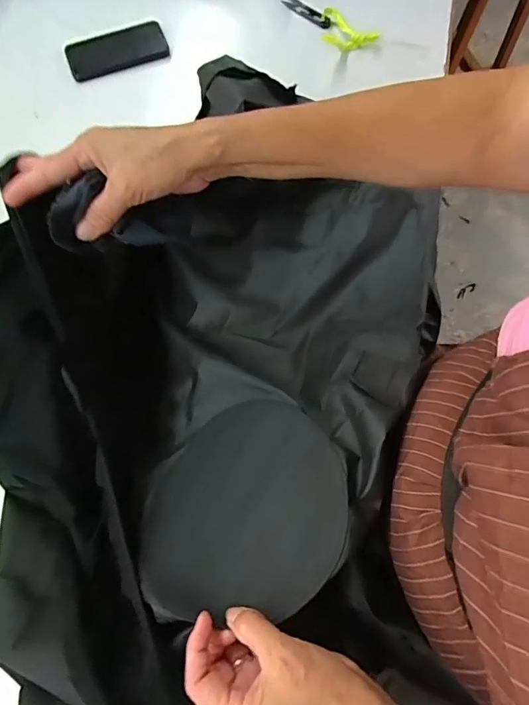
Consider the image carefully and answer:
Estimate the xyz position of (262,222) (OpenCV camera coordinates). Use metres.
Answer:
(-0.002, -0.145, 0.476)

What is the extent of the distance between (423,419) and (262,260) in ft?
0.787

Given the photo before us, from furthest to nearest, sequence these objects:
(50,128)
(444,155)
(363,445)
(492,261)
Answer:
1. (492,261)
2. (50,128)
3. (363,445)
4. (444,155)

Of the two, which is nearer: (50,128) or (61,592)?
(61,592)

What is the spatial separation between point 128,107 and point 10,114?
18.5cm

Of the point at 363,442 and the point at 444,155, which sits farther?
the point at 363,442

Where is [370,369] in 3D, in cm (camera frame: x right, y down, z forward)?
(9.6, 1.5, 38.7)

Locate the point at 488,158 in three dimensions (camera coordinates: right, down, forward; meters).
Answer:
(0.157, -0.136, 0.297)

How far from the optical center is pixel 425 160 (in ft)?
1.027

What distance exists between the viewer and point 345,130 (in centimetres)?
30.2

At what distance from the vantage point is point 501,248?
134.9 cm

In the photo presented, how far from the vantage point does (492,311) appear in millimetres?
1361

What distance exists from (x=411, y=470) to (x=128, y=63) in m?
0.755

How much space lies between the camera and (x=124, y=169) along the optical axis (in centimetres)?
29.7

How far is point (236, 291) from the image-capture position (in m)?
0.468

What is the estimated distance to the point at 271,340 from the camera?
458 millimetres

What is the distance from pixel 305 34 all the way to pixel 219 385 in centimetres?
65.1

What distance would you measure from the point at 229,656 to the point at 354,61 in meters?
0.827

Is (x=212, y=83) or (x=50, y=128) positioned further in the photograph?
(x=50, y=128)

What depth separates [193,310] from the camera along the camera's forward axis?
1.541 ft

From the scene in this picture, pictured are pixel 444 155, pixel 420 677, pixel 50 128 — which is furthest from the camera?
pixel 50 128

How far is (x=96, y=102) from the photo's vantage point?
71.2 cm

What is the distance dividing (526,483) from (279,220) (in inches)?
14.51
